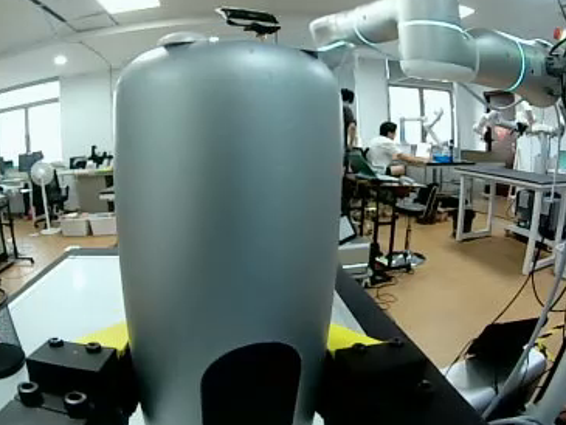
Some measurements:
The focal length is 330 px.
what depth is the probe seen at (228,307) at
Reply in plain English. I'd say 6.8cm.
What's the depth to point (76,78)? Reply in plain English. Depth: 451.2cm.
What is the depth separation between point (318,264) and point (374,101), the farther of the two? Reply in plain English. 518.8cm.
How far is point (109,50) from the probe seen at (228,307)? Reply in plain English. Best guess: 502.8cm.
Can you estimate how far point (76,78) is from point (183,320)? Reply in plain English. About 612.2cm, straight-line.
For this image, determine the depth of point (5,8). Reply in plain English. I'd estimate 184.4cm.
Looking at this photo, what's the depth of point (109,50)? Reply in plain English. I'd say 379.9cm.
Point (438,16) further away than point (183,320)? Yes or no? yes
